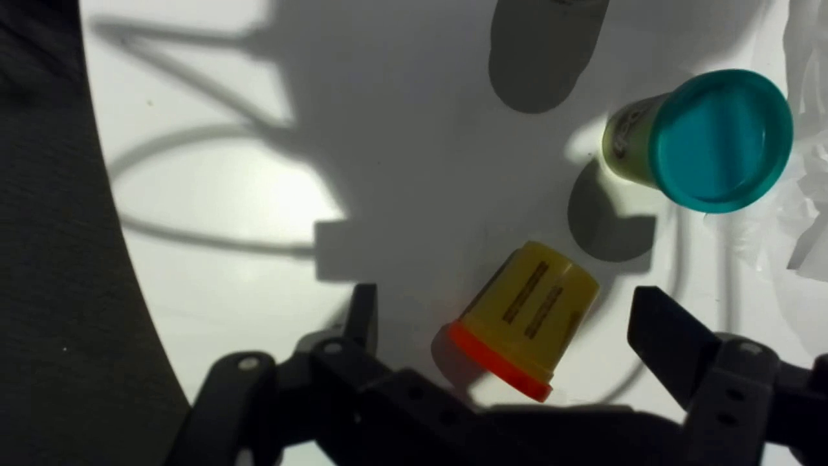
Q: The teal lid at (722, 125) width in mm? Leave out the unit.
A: 51
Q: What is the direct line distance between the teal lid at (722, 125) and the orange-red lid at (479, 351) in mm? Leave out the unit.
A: 122
